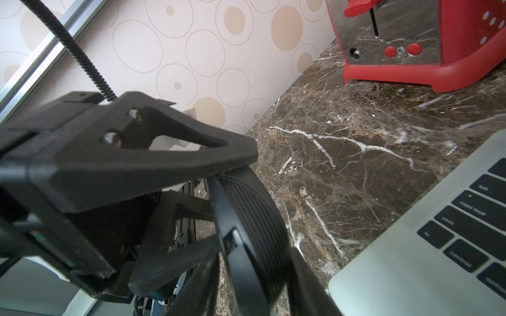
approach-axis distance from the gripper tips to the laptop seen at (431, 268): 27 mm
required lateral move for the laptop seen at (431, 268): Right
